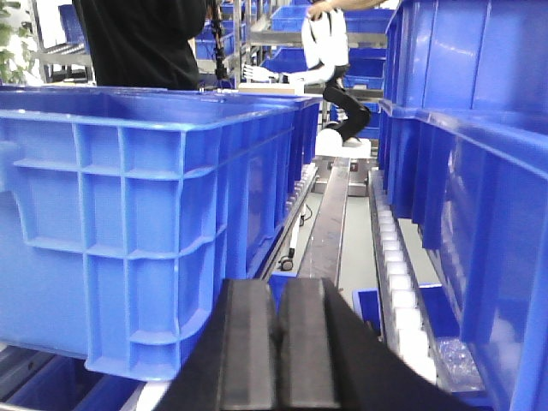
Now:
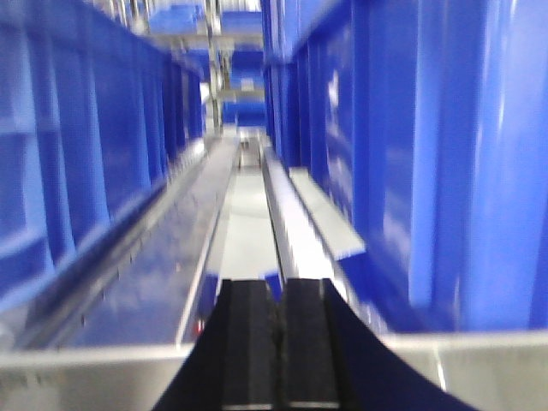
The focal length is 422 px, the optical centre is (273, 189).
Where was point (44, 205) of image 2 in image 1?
[211, 292]
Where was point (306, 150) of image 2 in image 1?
[420, 210]
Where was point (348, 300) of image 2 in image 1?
hidden
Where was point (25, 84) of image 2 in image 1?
[211, 208]
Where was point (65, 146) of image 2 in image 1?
[226, 238]
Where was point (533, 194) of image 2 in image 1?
out of view
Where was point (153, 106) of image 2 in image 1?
[282, 159]
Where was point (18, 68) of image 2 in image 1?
[209, 198]
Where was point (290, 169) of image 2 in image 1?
[399, 218]
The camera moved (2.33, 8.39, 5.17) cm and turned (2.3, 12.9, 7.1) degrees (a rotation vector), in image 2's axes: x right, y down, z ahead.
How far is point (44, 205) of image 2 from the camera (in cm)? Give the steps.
Same point in image 1: (211, 292)
Lens distortion: small
Corrected for the turn = (211, 292) rotated by (-2.3, -12.9, -7.1) degrees = (123, 330)
Shift in y = 330 − 205 = 125 px
Pixels from centre = 330 − 189 = 141 px
Depth = (focal length × move down − pixels from centre × move ahead) ÷ shift = (422 × 8.39 − 141 × 5.17) ÷ 125 = (3540.58 − 728.97) ÷ 125 = 2811.61 ÷ 125 = 22.5 cm
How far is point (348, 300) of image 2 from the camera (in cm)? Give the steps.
Same point in image 1: hidden, so can't triangulate
Depth ≈ 27.8 cm
